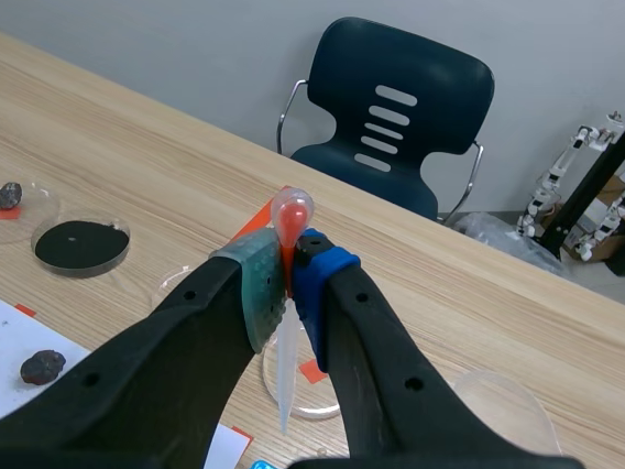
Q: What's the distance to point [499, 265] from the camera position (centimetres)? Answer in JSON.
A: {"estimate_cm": 56.0}
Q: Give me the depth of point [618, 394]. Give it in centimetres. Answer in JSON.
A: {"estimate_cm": 44.2}
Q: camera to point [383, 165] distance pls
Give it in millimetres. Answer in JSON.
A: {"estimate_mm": 1249}
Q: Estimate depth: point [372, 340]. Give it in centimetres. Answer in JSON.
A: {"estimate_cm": 7.4}
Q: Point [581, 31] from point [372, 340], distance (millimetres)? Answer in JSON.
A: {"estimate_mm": 1573}
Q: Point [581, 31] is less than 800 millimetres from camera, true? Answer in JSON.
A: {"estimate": false}
